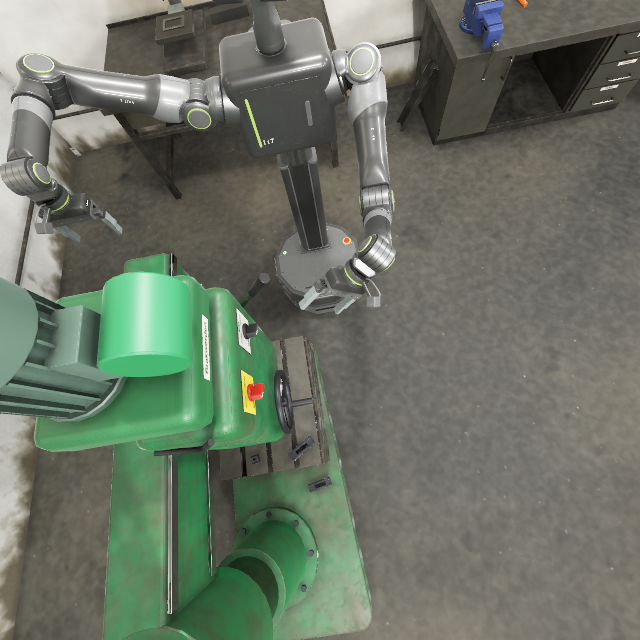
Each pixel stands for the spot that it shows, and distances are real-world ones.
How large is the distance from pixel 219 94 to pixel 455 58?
144.4 cm

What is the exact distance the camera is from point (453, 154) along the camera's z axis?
2454 mm

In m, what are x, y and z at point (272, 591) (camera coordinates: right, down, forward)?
(-0.152, 0.867, 1.079)

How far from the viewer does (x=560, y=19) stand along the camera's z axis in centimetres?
170.8

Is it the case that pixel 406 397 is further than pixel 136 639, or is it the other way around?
pixel 406 397

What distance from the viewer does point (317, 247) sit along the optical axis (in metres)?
1.976

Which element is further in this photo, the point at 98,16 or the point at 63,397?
the point at 98,16

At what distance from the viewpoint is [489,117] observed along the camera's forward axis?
2.310 m

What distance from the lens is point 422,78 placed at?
2307 millimetres

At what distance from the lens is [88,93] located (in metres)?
0.834

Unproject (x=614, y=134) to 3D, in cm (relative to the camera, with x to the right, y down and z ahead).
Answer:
(206.7, -130.2, 237.0)

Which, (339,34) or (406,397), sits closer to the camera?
(406,397)

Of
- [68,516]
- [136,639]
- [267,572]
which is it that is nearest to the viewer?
[136,639]

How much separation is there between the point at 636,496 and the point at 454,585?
986 millimetres

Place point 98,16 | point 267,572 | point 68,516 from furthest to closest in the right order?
point 98,16
point 68,516
point 267,572

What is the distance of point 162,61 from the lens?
192.0 centimetres

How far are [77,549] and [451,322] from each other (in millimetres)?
2428

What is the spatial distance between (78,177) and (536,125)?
11.734 ft

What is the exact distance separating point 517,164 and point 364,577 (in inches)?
105.15

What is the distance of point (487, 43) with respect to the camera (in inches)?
64.02

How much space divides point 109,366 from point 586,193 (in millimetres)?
2857

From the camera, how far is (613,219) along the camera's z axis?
7.055ft

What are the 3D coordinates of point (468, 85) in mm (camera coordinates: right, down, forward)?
(909, -1436, 2068)
